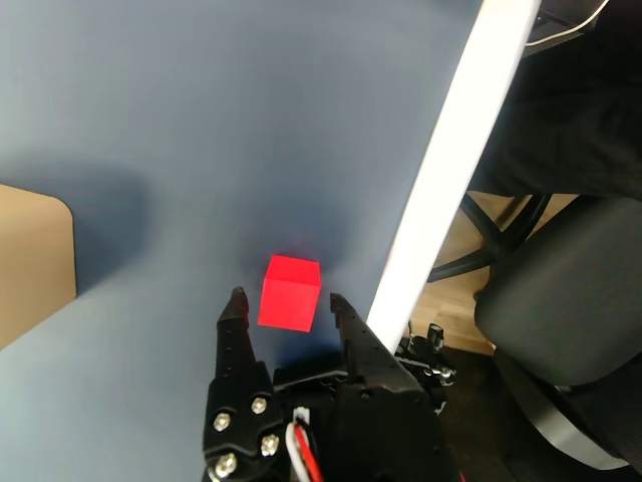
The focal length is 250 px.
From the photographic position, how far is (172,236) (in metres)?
0.163

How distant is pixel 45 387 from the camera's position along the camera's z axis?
0.182 metres

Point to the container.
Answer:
(30, 260)

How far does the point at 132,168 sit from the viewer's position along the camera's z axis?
0.152 meters

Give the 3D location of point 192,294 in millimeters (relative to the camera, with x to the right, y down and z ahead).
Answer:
(-85, 38, 173)

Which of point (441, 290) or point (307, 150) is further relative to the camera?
point (441, 290)

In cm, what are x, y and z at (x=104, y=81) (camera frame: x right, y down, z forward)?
(-12.1, -9.2, 14.0)

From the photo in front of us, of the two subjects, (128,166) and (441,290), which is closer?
(128,166)

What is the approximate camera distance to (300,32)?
0.457 ft

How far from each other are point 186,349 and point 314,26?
0.227m

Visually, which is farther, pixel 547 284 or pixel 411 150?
pixel 547 284

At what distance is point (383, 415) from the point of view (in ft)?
0.245

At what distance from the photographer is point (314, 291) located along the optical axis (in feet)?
0.459

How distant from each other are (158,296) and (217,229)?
6.4 cm

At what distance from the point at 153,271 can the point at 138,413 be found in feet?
0.394

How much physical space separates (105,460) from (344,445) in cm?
25.8

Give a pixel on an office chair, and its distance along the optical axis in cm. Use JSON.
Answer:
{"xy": [561, 331], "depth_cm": 38.9}

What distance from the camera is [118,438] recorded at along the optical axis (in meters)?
0.196

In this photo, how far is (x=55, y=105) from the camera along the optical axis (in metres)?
0.142

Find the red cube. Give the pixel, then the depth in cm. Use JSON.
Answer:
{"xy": [289, 292], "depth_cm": 14.0}
